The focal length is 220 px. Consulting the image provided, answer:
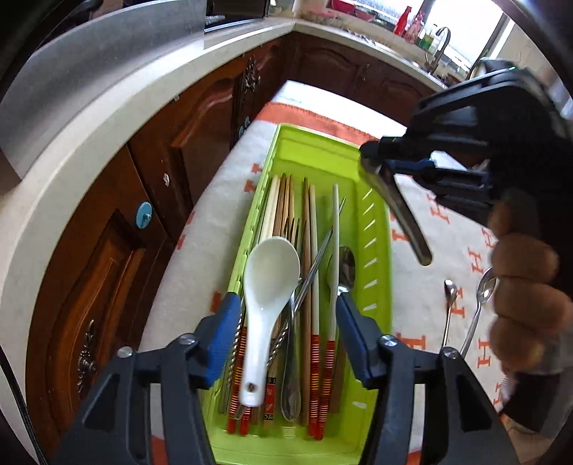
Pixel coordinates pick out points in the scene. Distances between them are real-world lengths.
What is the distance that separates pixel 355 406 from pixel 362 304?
0.291 feet

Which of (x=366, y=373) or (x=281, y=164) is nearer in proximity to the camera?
(x=366, y=373)

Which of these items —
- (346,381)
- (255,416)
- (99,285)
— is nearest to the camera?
(255,416)

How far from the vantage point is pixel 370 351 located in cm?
7.3

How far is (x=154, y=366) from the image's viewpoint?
65 mm

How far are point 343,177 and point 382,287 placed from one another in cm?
15.0

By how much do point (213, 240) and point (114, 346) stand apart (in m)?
0.240

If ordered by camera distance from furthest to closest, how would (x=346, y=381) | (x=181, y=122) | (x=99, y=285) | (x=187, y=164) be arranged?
(x=187, y=164) > (x=181, y=122) > (x=99, y=285) > (x=346, y=381)

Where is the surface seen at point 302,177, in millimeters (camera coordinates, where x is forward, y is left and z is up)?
(243, -20, 75)

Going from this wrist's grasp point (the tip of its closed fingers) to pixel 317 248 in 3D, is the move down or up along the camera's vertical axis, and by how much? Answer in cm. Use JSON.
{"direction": "up", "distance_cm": 3.0}

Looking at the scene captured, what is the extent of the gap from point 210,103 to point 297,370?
1.402 feet

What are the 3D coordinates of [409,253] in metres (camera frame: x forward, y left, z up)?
(0.232, -0.147, -0.012)

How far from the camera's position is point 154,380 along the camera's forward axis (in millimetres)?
63

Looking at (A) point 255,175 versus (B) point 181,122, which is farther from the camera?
(B) point 181,122

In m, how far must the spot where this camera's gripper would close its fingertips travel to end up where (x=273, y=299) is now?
0.029

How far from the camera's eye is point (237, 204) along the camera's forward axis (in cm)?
21.1

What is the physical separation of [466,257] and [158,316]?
404 mm

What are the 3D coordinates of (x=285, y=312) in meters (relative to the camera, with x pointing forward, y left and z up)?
(0.167, 0.000, -0.055)

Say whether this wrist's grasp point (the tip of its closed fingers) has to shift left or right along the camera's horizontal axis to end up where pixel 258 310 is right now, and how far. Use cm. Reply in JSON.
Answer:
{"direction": "left", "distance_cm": 1.9}

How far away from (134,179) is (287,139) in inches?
7.33

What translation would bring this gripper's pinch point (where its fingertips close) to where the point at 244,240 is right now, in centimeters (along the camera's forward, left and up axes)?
(1.8, 2.7, 3.6)

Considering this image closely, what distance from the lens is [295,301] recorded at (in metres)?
0.172

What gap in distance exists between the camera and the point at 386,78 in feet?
2.079

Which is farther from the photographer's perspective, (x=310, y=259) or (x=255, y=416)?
(x=310, y=259)

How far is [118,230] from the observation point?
0.213 metres

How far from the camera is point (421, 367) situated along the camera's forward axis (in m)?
0.063

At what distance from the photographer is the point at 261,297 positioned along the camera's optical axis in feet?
0.518
